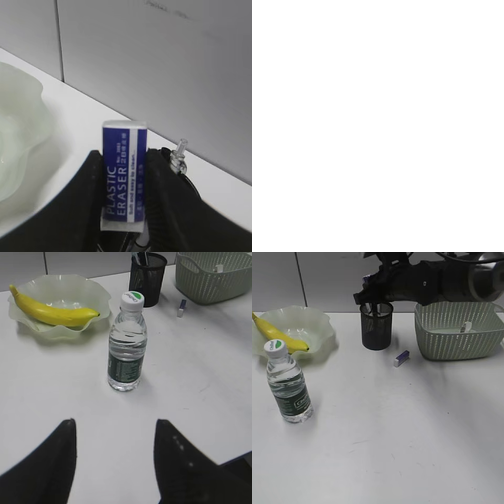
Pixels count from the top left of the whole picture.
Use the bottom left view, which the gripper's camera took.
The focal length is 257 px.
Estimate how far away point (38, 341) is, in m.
0.534
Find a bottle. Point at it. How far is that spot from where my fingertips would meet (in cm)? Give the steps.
Where the fingertips would meet: at (114, 436), depth ≈ 12.0 cm
Bottle: at (126, 346), depth ≈ 37.8 cm
Forward = object depth − fingertip depth = 37.8 − 12.0 = 25.8 cm
Right of the fingertips ≈ 2.2 cm
Down from the fingertips ≈ -6.3 cm
Distance = √(forward² + right² + down²) = √(25.8² + 2.2² + (-6.3)²) = 26.6 cm
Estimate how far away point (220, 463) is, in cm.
37.1
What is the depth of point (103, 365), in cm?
49.4
